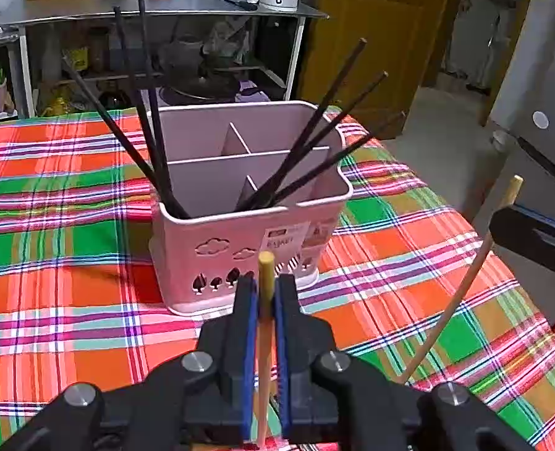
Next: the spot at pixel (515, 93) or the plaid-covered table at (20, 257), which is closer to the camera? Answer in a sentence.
Of the plaid-covered table at (20, 257) and the spot at pixel (515, 93), the one nearer the lens is the plaid-covered table at (20, 257).
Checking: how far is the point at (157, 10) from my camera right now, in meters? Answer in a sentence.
The camera sees the point at (157, 10) at a depth of 1.038 meters.
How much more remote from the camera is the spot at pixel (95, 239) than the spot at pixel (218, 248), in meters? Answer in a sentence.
The distance from the camera to the spot at pixel (95, 239) minus the distance to the spot at pixel (218, 248) comes out to 0.062 meters.
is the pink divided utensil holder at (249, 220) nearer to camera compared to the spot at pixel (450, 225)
Yes
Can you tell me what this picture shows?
A black gripper holds a light wooden stick in front of a pink divided holder with dark sticks in it, with another light stick nearby.
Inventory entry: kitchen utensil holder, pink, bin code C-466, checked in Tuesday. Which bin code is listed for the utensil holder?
C-466
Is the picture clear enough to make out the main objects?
Yes, the main objects are easy to make out.
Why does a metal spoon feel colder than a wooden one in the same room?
Metal conducts heat away from your hand faster than wood does.
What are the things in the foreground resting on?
They are on a surface covered with a brightly coloured plaid cloth.
